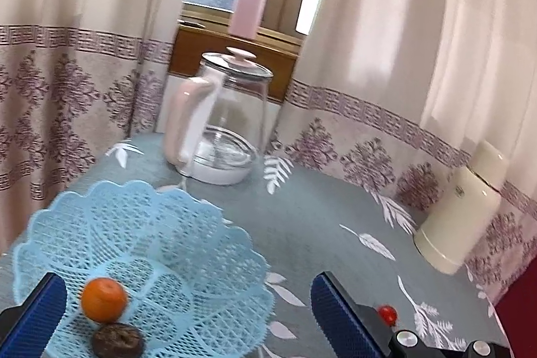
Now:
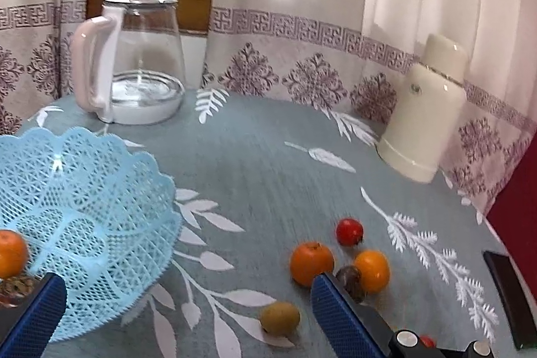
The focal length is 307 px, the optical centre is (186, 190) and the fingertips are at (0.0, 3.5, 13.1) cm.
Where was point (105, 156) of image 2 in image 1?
[199, 222]
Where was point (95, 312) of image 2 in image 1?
out of view
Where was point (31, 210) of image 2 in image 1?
[121, 257]
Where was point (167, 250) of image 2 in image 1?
[260, 322]
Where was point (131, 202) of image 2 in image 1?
[220, 269]
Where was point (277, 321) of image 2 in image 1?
out of view
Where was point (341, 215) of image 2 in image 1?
[381, 301]
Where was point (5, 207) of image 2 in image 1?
[96, 250]
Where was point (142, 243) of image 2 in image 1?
[229, 308]
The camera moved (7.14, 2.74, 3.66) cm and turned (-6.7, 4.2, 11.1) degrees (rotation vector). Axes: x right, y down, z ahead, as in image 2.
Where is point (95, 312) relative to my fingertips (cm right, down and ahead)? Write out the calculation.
In image 1: out of view, so can't triangulate
Estimated depth: about 18.6 cm
Right of the camera: about -6.0 cm
Down from the camera: about 8.1 cm
Offset = (right, down, depth) - fingertips = (-6.0, 8.1, 18.6) - (0.0, 3.5, 13.1) = (-6.0, 4.6, 5.5) cm
Is that point where the fingertips would close? no
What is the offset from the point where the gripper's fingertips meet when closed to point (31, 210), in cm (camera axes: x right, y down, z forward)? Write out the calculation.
In image 1: (121, 257)
Lens distortion: too large to triangulate
Estimated depth: about 26.9 cm
Right of the camera: about -15.0 cm
Down from the camera: about 1.9 cm
Offset = (right, down, depth) - fingertips = (-15.0, 1.9, 26.9) - (0.0, 3.5, 13.1) = (-15.0, -1.6, 13.8) cm
Is that point where the fingertips would close? no
